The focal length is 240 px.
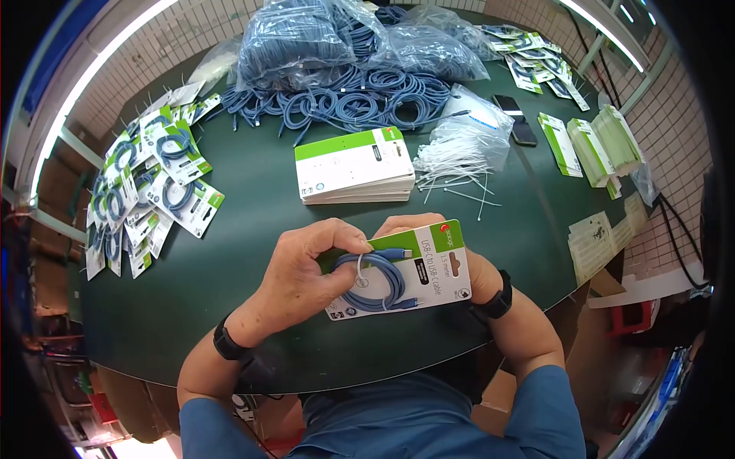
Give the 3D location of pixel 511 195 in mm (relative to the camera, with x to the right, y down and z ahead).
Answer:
(294, -60, 386)

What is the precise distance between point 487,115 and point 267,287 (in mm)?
495

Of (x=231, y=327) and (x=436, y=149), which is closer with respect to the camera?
(x=231, y=327)

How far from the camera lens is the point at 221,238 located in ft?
1.273

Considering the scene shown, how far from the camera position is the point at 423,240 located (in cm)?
22.1

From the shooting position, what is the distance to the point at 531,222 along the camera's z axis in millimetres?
365

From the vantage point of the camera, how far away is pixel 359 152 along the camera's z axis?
36.8cm

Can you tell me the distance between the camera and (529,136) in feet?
1.351

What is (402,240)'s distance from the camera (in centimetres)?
22.6

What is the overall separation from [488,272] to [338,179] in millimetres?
251

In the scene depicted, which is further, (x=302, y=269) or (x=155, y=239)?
(x=155, y=239)

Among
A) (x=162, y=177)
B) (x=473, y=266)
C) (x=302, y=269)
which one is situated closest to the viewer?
(x=302, y=269)

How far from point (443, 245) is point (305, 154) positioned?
0.876ft

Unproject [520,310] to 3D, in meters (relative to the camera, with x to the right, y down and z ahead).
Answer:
(0.216, 0.114, 0.250)

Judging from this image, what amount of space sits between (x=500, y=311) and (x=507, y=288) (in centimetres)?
3.1

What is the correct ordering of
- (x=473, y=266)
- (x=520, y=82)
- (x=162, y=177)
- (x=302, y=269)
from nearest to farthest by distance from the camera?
(x=302, y=269), (x=473, y=266), (x=162, y=177), (x=520, y=82)

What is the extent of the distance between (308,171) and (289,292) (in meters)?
0.215

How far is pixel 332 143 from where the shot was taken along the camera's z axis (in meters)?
0.376

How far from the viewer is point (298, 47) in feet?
1.130

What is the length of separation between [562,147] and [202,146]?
920 mm

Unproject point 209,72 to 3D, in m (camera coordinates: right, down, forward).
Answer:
(-0.494, -0.504, 0.525)

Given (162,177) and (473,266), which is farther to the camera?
(162,177)

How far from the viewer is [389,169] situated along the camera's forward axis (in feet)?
1.159
